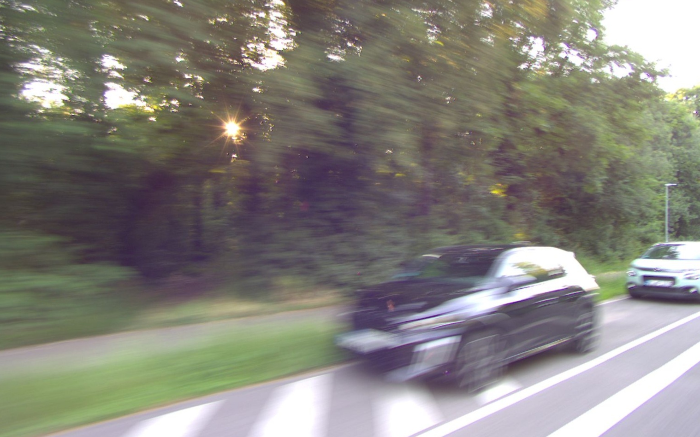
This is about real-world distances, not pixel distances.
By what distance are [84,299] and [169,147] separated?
9181 mm

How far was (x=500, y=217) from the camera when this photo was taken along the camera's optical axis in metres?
18.8

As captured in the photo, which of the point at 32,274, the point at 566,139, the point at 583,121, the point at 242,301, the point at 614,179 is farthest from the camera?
the point at 614,179

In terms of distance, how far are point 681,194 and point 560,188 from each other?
46.2 feet

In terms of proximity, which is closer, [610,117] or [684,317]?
[684,317]

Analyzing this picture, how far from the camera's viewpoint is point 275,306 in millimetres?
9859

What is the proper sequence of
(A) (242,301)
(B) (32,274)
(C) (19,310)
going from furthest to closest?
(A) (242,301) → (B) (32,274) → (C) (19,310)

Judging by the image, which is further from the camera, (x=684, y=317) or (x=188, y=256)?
(x=188, y=256)

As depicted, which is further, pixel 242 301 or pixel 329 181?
pixel 329 181

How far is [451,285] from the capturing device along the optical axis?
204 inches

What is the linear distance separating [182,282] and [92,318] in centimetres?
929

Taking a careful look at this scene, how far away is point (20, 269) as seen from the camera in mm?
7709

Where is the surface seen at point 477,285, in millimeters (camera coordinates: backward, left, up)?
(-5168, -1411, -722)

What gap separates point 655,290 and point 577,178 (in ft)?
58.3

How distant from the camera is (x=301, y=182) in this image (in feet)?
38.9

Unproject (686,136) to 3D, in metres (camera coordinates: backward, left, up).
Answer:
(-42.47, -29.67, 6.89)

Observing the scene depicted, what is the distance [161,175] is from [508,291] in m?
14.7

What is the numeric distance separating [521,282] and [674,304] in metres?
8.06

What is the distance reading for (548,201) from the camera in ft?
95.2

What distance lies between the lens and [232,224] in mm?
14534

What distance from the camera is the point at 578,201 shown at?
86.8 ft

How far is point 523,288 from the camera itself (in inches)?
205

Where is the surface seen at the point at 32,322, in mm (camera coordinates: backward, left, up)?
(-6812, 4939, -1555)
